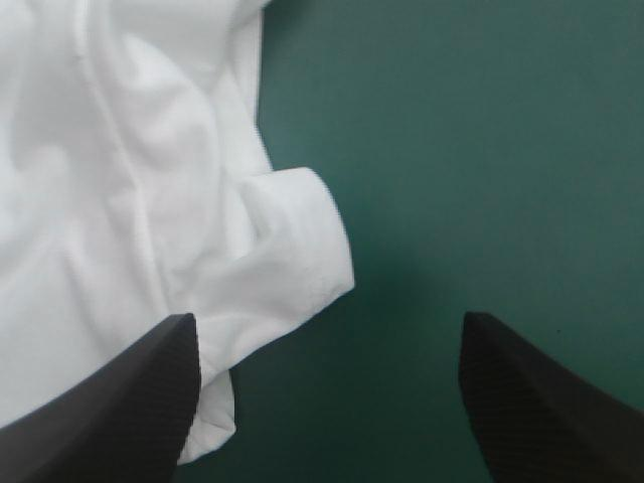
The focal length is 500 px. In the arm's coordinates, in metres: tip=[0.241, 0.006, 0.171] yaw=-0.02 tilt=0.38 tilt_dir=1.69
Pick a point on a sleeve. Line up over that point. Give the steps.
Sleeve: pixel (291, 242)
Going straight down, the gripper lands at: (333, 302)
Offset right in the picture ≈ -0.015 m
Offset up in the picture ≈ 0.024 m
Picture right, in the arm's axes = (cos(yaw), sin(yaw)) = (cos(-0.02), sin(-0.02)) = (1.000, -0.020)
Picture up, in the arm's axes = (-sin(yaw), cos(yaw)) = (0.020, 1.000)
Move = offset right × picture right + offset up × picture up = -0.015 × (1.000, -0.020) + 0.024 × (0.020, 1.000) = (-0.015, 0.024) m
Target = tip + move = (0.241, 0.006) + (-0.015, 0.024) = (0.226, 0.030) m
Length of the move = √((-0.015)² + 0.024²) = 0.028 m
Lined up to begin with (within 0.02 m)? 0.028 ≥ 0.02, so no
